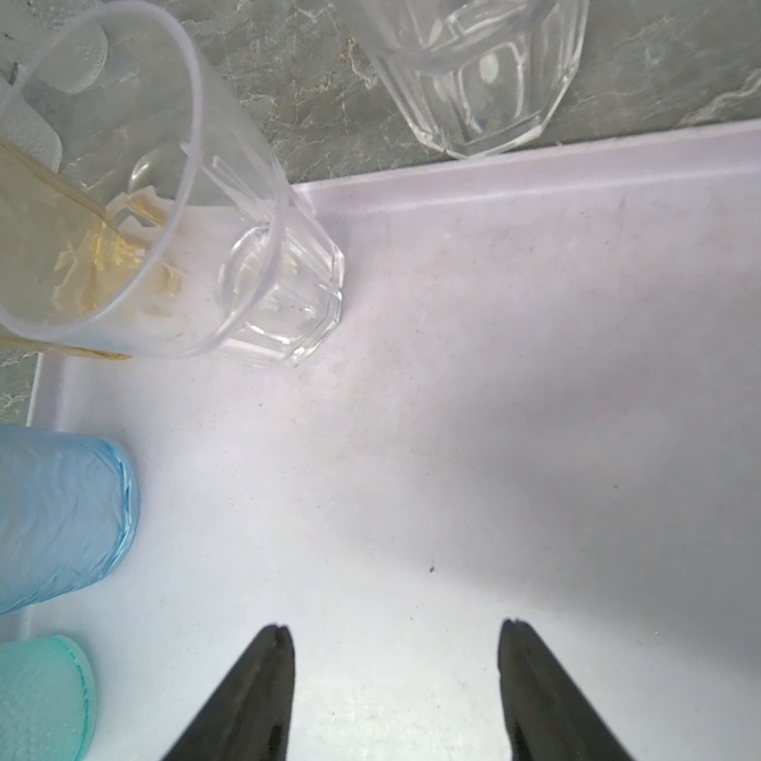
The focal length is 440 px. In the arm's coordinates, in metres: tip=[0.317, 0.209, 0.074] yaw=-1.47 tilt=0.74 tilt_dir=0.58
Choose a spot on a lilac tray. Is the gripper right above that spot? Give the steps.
Lilac tray: pixel (665, 343)
Spot straight below the gripper: (459, 580)
Error right in the picture ≈ 0.069 m
Error up in the picture ≈ 0.071 m
Picture right, in the arm's axes = (cos(yaw), sin(yaw)) = (cos(-1.47), sin(-1.47)) = (0.101, -0.995)
Picture up, in the arm's axes = (-sin(yaw), cos(yaw)) = (0.995, 0.101)
Move = error right × picture right + error up × picture up = 0.069 × (0.101, -0.995) + 0.071 × (0.995, 0.101) = (0.078, -0.061) m
New position = tip + move = (0.317, 0.209) + (0.078, -0.061) = (0.395, 0.148) m
Distance to move = √(0.078² + (-0.061)²) = 0.099 m
Lined up (within 0.02 m)? 0.099 ≥ 0.02, so no
